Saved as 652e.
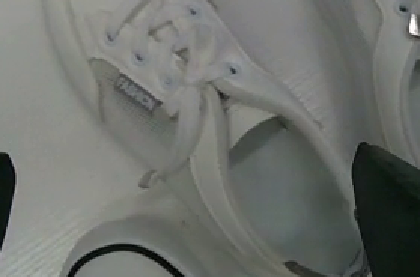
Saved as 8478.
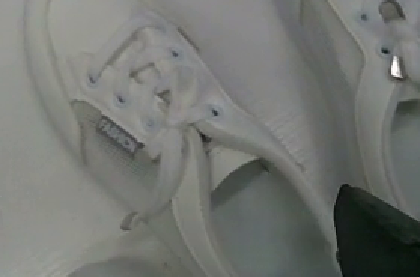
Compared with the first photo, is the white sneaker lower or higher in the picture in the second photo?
lower

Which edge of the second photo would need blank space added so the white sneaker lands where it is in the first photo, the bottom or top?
bottom

